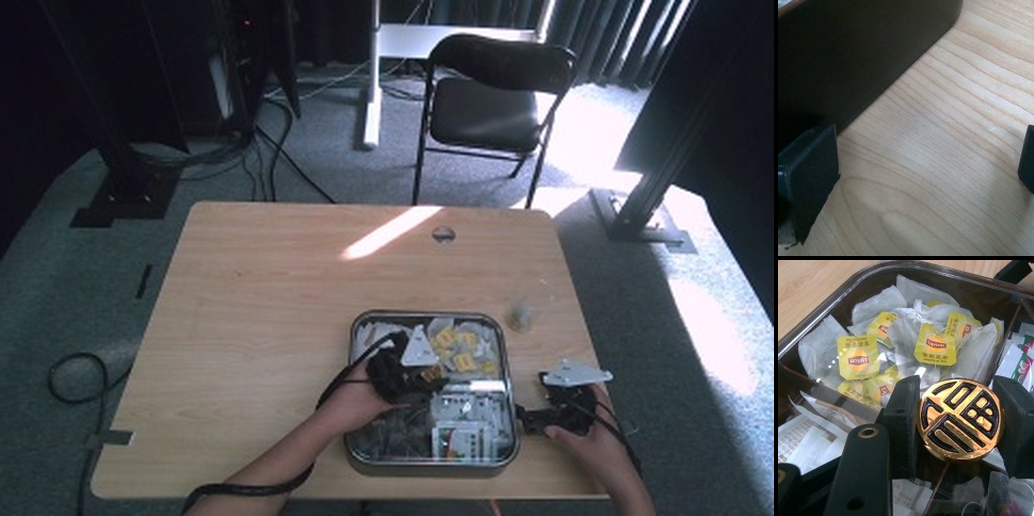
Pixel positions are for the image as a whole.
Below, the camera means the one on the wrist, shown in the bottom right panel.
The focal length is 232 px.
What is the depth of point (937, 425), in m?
0.079
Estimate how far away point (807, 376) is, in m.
0.145
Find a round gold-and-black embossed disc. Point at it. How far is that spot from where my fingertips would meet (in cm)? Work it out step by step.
Where the fingertips would meet: pixel (954, 403), depth ~ 11.4 cm
Round gold-and-black embossed disc: pixel (958, 419), depth ~ 8.0 cm
Forward = object depth - fingertip depth = 8.0 - 11.4 = -3.4 cm
Right of the fingertips ~ -0.1 cm
Down from the fingertips ~ 0.3 cm
Total distance = sqrt(forward**2 + right**2 + down**2) = sqrt((-3.4)**2 + (-0.1)**2 + 0.3**2) = 3.4 cm
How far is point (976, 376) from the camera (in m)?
0.144
